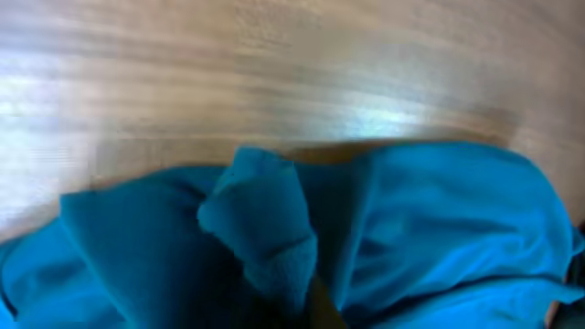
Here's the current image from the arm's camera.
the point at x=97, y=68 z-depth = 17.1 cm
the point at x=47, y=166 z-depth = 16.9 cm
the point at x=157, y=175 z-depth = 19.5 cm
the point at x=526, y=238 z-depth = 38.6 cm
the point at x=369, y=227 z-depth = 27.8 cm
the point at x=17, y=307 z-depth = 16.9 cm
